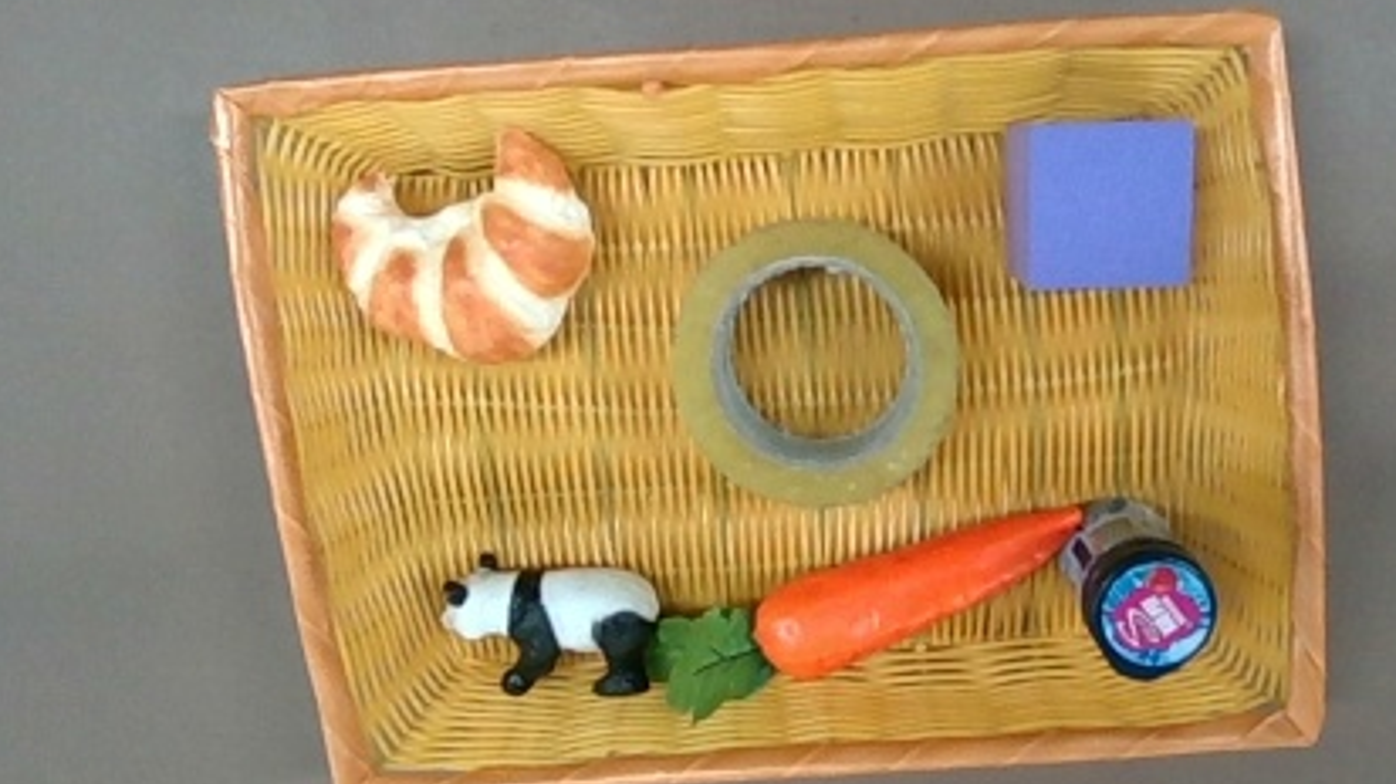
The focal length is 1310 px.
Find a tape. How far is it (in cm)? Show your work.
Position in the image: (802, 471)
Opposite edges: (674, 363), (958, 363)
Span in the image = 958 - 674 = 284 px
Actual span ≈ 10.9 cm
Depth = focal length · actual span / span in the image = 1310 · 10.9 / 284 = 50.3 cm
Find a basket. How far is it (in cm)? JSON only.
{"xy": [414, 461], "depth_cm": 55.4}
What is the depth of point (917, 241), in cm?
54.5
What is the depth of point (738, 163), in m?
0.541
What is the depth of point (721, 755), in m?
0.517
